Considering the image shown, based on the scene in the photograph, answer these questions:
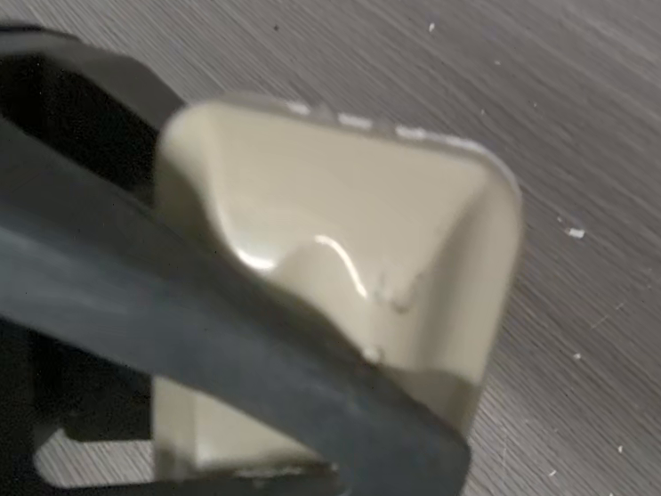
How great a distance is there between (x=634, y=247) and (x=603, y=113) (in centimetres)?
5.6

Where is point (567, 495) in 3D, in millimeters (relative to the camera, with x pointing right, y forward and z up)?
(89, 209, -87)

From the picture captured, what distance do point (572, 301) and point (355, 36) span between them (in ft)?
0.526

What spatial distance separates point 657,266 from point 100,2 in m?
0.331

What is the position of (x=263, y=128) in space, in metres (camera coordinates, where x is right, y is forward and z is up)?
(-0.008, 0.075, 0.013)

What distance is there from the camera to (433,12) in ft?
0.966

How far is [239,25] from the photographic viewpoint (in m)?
0.336

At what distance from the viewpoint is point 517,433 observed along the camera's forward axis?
222mm

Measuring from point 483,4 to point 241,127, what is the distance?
0.243 meters

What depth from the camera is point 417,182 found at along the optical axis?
7.2cm

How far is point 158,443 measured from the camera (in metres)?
0.080

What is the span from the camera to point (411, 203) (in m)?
0.072

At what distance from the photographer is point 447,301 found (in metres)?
0.073

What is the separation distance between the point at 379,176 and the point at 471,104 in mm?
214

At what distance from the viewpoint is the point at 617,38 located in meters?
0.258

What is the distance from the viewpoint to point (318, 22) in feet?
1.041

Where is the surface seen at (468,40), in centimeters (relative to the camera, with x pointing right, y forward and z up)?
(6.3, 28.3, 8.6)
